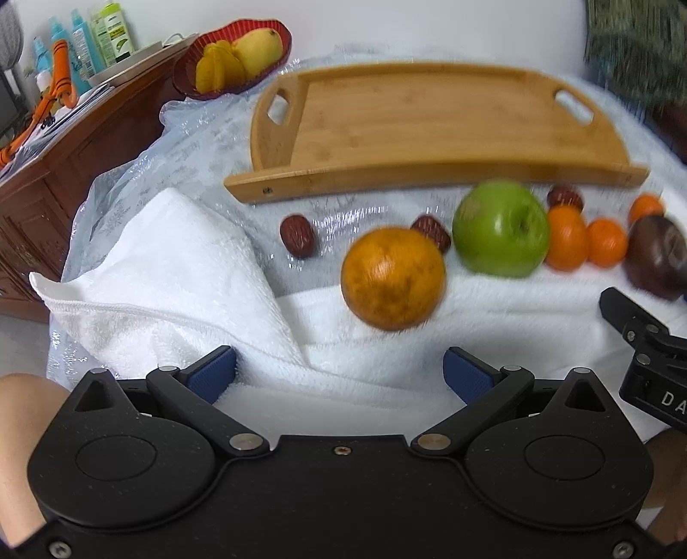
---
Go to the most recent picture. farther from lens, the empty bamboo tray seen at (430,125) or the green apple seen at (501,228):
the empty bamboo tray
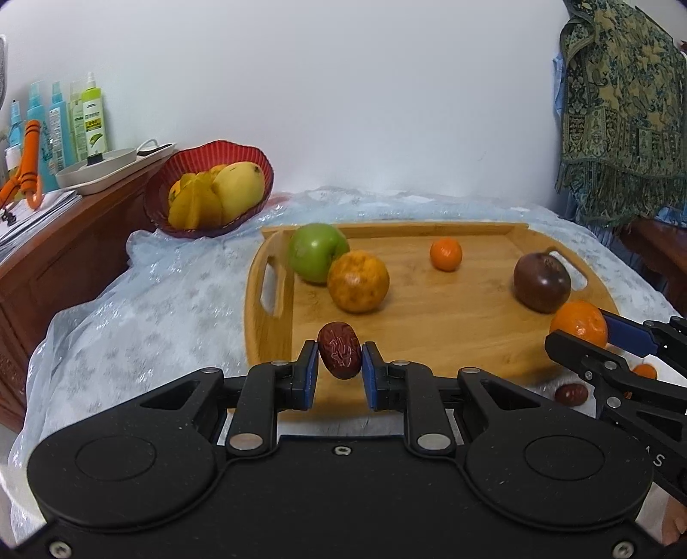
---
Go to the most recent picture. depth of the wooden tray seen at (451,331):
0.260m
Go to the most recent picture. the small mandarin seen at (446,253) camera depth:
0.327m
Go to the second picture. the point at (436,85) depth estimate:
0.583m
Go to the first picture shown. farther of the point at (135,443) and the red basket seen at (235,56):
the red basket seen at (235,56)
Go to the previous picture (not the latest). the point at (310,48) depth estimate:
0.602m
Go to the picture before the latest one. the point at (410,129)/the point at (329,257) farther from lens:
the point at (410,129)
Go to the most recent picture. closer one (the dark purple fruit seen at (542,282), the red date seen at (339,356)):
the red date
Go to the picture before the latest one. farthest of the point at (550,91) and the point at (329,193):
the point at (550,91)
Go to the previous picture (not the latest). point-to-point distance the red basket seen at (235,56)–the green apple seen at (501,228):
0.475m
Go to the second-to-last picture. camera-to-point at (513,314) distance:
0.151m
